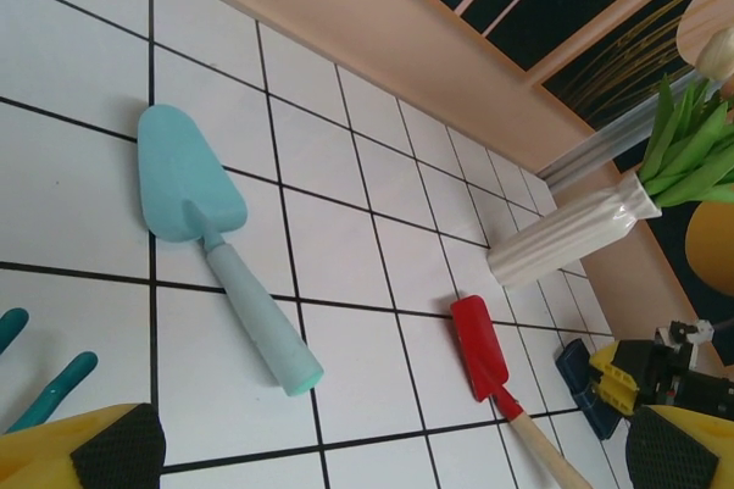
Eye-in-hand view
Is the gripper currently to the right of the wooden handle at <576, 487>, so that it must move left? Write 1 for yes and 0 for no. 0
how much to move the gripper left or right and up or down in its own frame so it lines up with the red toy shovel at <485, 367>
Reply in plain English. The in-plane displacement from the gripper axis to the red toy shovel at <485, 367> amounts to 8.8cm right and 22.4cm down.
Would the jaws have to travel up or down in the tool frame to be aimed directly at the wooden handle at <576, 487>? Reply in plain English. To aim directly at the wooden handle at <576, 487>, the end effector must shift, in its own frame, down.
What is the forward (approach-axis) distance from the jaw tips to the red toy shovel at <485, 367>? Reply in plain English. The forward distance from the fingertips along the gripper's pointing direction to the red toy shovel at <485, 367> is 28.6cm.
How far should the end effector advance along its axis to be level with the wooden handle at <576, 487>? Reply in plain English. Ignoring sideways offset, the wooden handle at <576, 487> is ahead of the fingertips along the gripper's pointing direction by 20.5cm.
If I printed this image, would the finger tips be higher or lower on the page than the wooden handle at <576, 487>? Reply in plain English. The finger tips are higher in the image.
